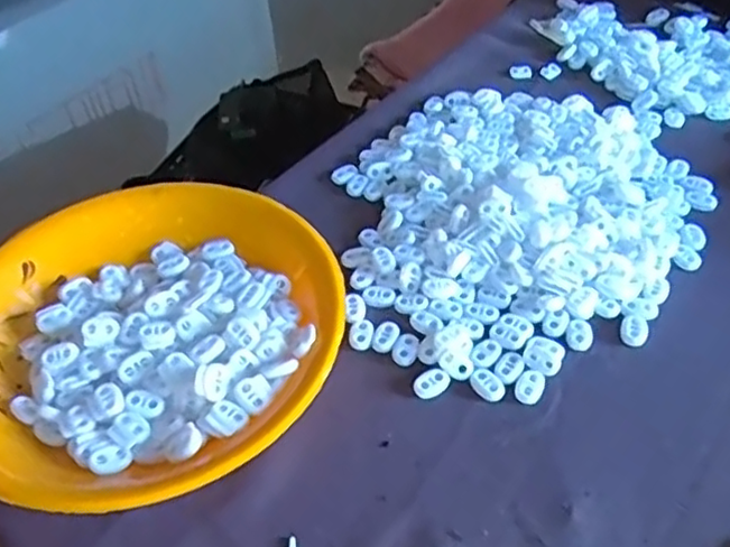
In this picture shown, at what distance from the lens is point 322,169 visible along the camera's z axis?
57.8cm

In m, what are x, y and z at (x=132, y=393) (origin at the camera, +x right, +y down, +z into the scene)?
(-0.132, 0.069, 0.405)

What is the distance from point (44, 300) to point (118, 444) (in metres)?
0.142

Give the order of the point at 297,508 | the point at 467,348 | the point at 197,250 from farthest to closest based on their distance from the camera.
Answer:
1. the point at 197,250
2. the point at 467,348
3. the point at 297,508

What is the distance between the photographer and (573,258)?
1.564 feet

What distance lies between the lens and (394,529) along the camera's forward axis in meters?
0.369

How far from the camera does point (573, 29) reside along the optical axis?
0.709 meters

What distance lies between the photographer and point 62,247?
496mm

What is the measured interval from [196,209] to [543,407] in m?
0.272

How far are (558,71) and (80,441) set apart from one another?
51.9 cm

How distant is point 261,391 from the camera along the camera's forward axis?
1.298ft

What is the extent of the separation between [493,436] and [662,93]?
376 mm

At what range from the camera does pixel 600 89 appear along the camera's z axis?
2.115 ft

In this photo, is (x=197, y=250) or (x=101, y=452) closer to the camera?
(x=101, y=452)

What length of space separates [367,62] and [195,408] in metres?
0.859

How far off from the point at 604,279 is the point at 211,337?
25.5cm

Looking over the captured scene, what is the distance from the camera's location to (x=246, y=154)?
34.59 inches

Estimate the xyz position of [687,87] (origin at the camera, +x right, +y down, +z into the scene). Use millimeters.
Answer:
(279, -160, 623)

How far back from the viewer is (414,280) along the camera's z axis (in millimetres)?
480

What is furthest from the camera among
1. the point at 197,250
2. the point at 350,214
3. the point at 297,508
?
the point at 350,214

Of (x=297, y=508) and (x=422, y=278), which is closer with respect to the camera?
(x=297, y=508)

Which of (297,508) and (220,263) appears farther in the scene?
(220,263)

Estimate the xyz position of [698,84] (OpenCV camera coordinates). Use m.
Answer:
(0.290, -0.164, 0.627)
